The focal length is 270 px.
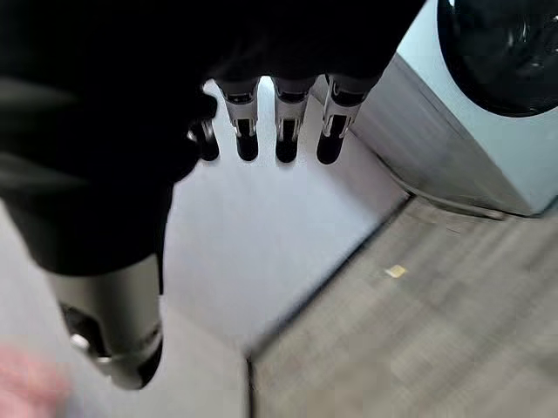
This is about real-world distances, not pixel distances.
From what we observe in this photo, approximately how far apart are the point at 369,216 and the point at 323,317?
57.5 centimetres

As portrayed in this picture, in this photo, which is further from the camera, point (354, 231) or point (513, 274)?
point (354, 231)

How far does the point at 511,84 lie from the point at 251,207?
0.967 m

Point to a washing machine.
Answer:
(488, 105)

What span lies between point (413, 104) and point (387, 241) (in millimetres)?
591

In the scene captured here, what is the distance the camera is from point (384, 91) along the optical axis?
2.532 ft

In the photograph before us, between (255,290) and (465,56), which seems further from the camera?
(255,290)

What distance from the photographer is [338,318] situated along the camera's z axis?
41.95 inches

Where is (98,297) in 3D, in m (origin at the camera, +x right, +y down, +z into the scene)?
(-0.050, 0.023, 0.084)

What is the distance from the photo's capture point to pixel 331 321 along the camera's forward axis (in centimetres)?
108.5

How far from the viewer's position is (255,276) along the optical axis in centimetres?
139.2

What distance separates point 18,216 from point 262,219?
126.4 cm

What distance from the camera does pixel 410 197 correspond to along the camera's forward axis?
4.167 ft

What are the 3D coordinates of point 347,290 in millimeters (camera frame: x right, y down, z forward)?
(349, 287, 1142)

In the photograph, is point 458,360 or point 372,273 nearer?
point 458,360

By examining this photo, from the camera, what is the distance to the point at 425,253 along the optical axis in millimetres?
958

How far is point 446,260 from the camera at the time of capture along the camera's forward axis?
34.46 inches

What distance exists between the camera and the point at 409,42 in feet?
2.125
